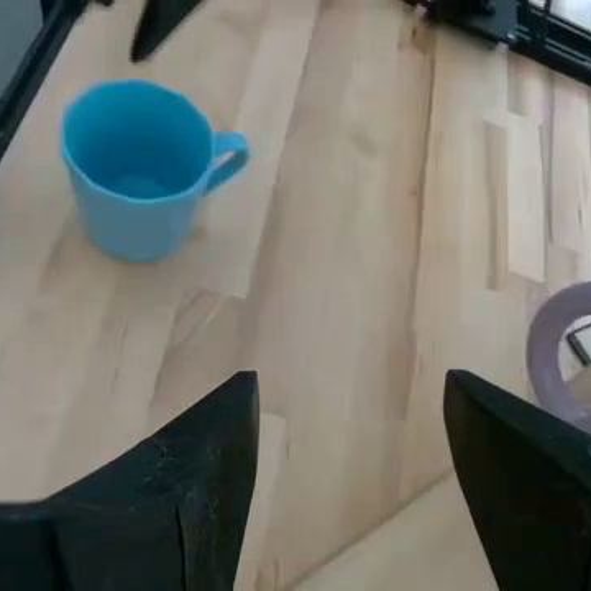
up/down in my cam frame to face the blue mug at (150, 158) Up.
Along the gripper's pointing direction, how far is the fingertip plane from the blue mug at (150, 158)? 28.9 centimetres.
How far left or right should I steer the arm to line up with the blue mug at (150, 158)? 12.3 centimetres to the left.
